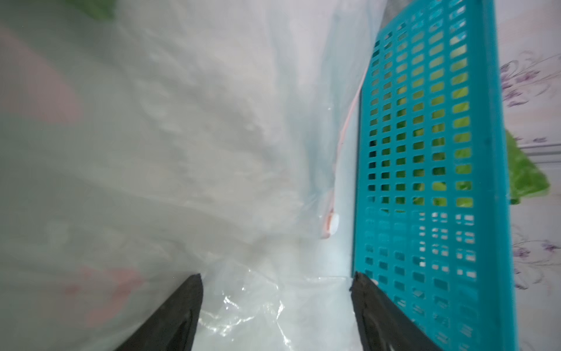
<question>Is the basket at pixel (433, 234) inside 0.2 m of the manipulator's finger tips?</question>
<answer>yes</answer>
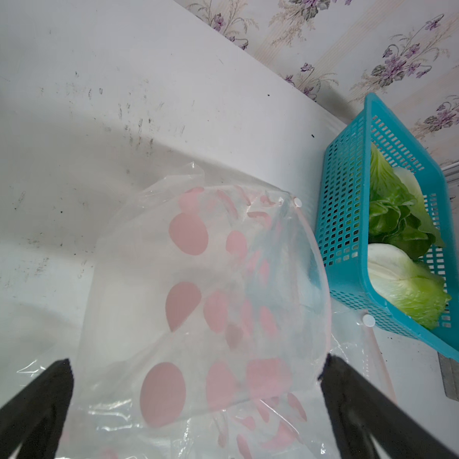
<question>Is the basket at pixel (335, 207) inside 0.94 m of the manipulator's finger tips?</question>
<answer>yes</answer>
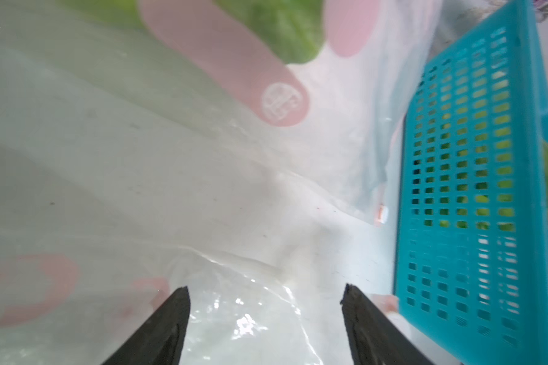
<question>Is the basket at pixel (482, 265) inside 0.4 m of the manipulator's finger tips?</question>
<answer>yes</answer>
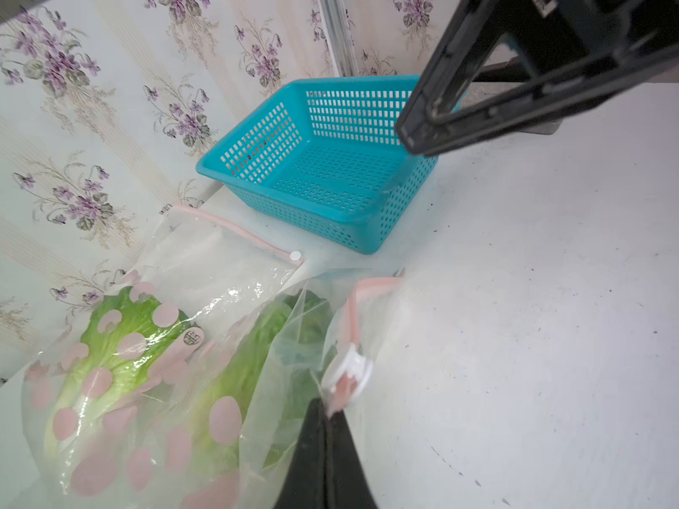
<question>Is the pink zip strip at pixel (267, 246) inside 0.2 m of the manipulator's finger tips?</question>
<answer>no</answer>
